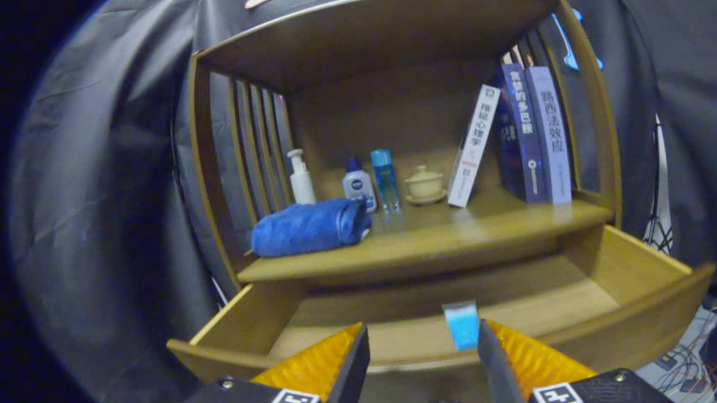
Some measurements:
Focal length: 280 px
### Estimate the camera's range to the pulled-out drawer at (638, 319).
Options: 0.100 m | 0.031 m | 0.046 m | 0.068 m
0.100 m

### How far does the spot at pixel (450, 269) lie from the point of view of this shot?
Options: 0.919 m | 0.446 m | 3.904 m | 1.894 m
0.446 m

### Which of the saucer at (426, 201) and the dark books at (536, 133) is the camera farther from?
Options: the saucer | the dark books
the saucer

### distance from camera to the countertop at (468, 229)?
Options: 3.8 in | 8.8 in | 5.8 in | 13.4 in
13.4 in

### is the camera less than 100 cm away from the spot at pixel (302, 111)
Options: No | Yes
Yes

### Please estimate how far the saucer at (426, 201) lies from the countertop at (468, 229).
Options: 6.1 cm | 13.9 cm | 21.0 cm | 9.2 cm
21.0 cm

